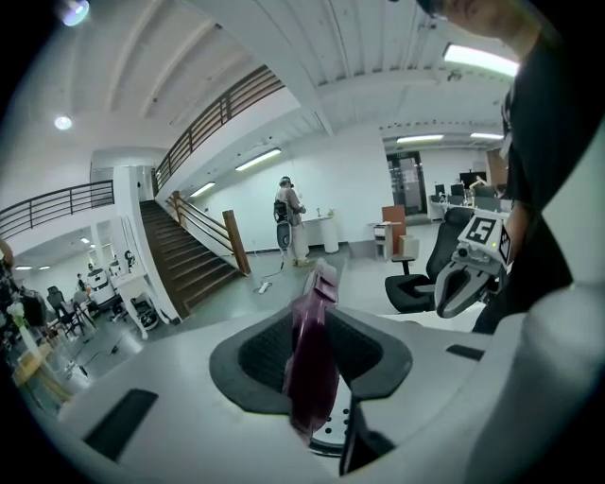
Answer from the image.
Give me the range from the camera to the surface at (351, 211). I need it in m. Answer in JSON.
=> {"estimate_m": 2.84}
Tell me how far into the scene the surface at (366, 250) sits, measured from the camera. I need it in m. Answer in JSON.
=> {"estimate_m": 2.82}
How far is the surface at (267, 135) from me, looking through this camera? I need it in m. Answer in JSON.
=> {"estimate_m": 2.34}
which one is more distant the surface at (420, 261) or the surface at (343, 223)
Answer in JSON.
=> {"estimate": "surface at (343, 223)"}
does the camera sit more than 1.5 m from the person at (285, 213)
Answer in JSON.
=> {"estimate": true}
